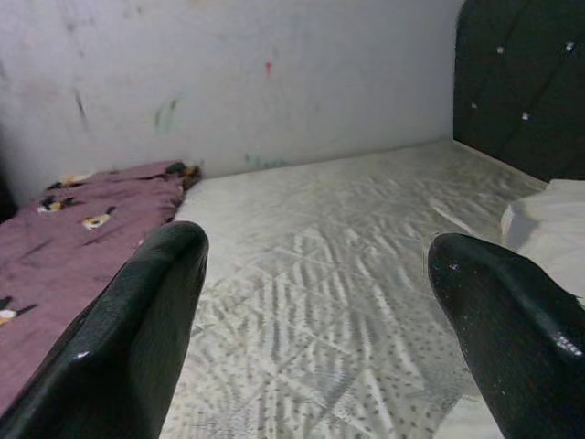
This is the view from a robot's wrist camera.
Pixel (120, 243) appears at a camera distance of 1.012 m.
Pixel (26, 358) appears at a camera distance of 0.654 m.
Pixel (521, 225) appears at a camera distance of 0.665 m.
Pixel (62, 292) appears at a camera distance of 0.843 m.
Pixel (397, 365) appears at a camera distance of 0.557 m.
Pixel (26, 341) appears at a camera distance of 0.701 m.
